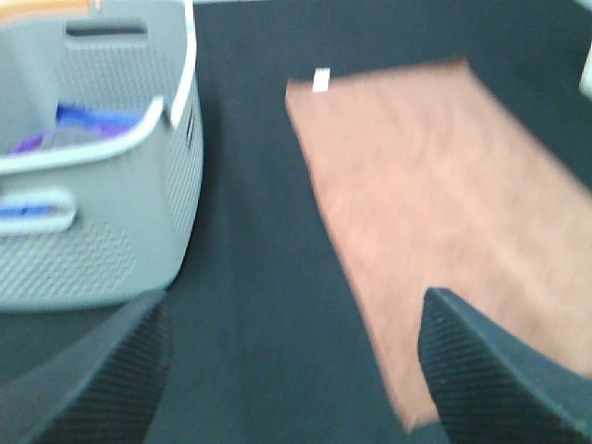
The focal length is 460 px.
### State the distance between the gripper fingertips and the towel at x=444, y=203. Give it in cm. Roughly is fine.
approx 45 centimeters

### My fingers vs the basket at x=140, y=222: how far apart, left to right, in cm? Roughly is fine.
Approximately 12 centimeters left.

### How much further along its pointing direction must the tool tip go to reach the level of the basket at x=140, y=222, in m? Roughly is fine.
About 0.25 meters.

